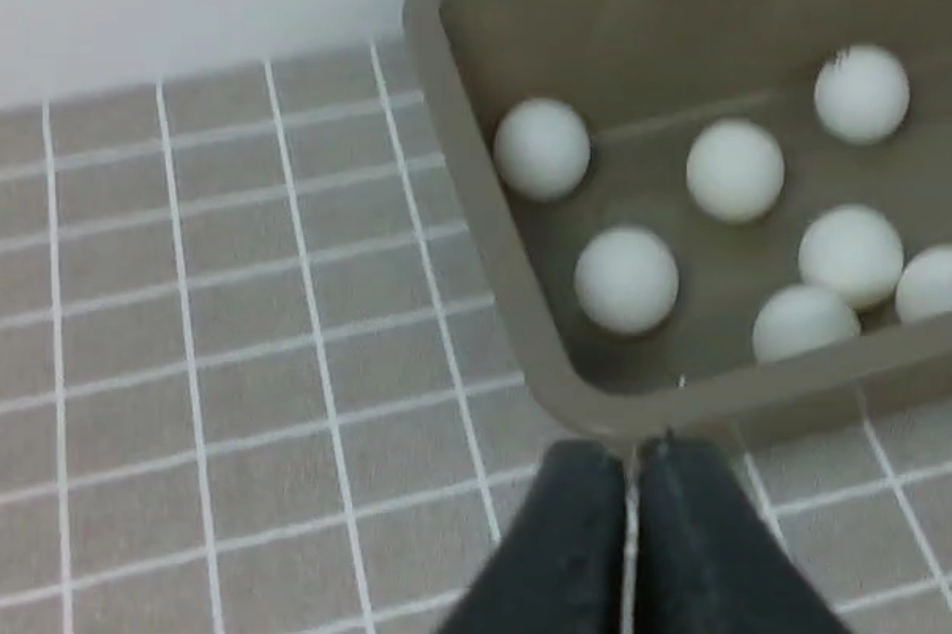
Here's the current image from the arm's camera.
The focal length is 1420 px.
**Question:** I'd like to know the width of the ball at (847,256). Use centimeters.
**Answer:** That'd be about 3.8 cm.

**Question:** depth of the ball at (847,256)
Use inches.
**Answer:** Depth: 20.9 in.

